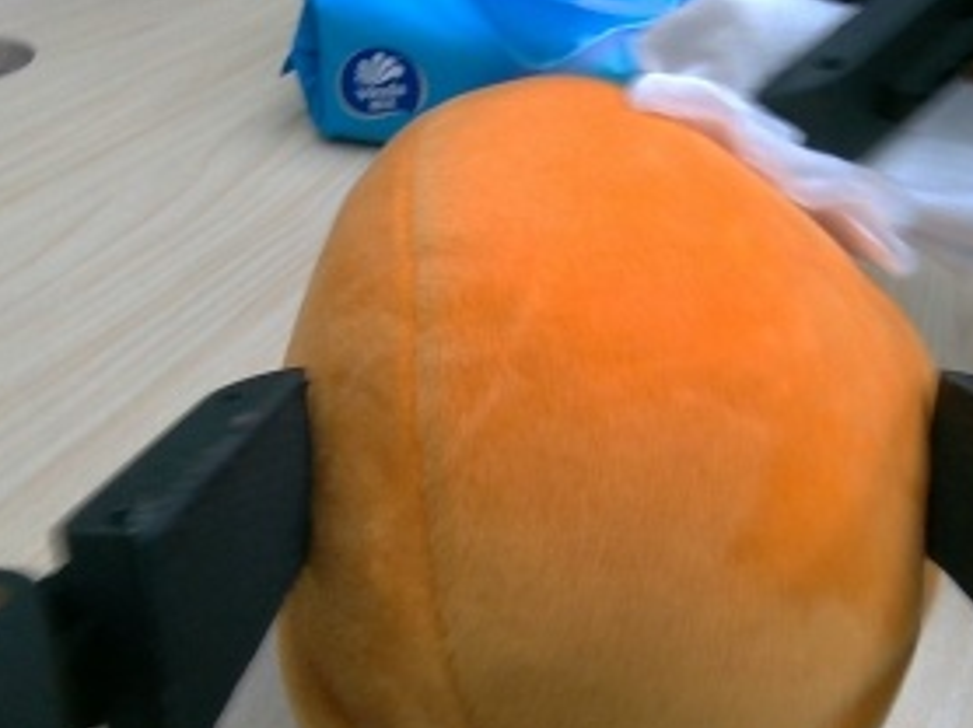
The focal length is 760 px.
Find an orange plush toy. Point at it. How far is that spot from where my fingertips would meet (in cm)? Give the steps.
Where the fingertips would meet: at (614, 407), depth ≈ 11.4 cm
Orange plush toy: at (607, 593), depth ≈ 7.6 cm
Ahead = object depth - fingertip depth = 7.6 - 11.4 = -3.8 cm
Right of the fingertips ≈ -0.4 cm
Down from the fingertips ≈ 1.6 cm
Distance = sqrt(ahead^2 + right^2 + down^2) = sqrt((-3.8)^2 + (-0.4)^2 + 1.6^2) = 4.1 cm
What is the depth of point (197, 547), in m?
0.064
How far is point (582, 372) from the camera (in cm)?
7.8
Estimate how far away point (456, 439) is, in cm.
7.7
